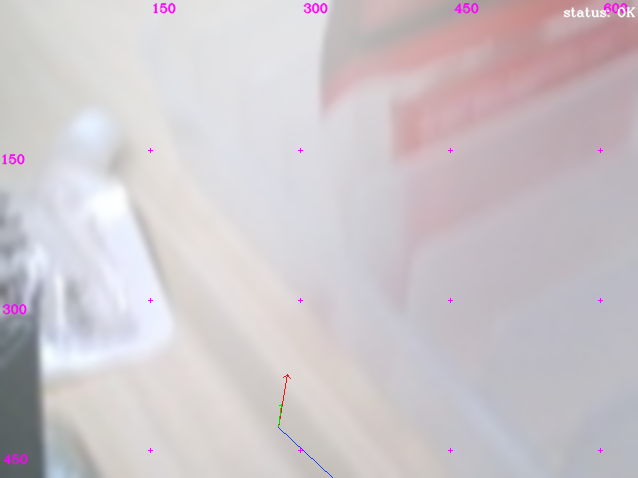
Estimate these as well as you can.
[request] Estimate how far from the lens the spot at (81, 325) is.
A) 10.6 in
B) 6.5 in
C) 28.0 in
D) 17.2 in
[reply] A)
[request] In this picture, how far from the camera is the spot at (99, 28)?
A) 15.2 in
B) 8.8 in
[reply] A)
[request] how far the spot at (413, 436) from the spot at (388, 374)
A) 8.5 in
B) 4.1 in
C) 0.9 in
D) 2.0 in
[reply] C)
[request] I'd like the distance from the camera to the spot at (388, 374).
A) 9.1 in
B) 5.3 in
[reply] A)
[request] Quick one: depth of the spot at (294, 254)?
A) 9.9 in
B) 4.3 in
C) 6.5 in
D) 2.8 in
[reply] A)
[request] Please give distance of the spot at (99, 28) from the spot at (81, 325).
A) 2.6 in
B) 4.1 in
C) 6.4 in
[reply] C)
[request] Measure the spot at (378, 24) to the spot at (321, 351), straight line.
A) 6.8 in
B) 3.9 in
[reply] B)
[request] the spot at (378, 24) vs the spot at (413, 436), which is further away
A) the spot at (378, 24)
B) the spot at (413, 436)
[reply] B)
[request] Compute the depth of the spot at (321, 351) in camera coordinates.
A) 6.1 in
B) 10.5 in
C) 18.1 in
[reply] B)
